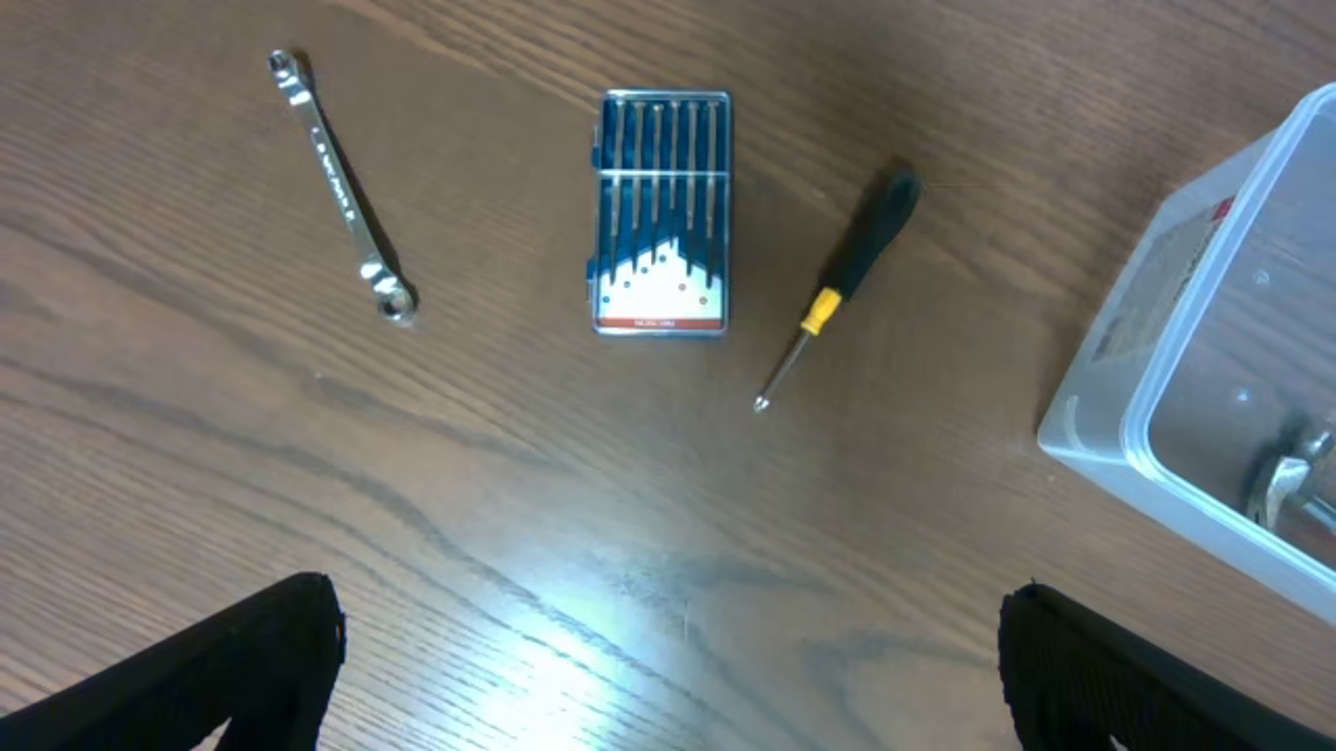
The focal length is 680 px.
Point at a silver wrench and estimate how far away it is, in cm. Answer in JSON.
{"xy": [397, 303], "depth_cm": 36.4}
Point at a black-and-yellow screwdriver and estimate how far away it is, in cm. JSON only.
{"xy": [888, 209], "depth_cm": 36.6}
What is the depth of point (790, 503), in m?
0.355
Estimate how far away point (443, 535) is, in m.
0.355
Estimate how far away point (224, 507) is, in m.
0.358
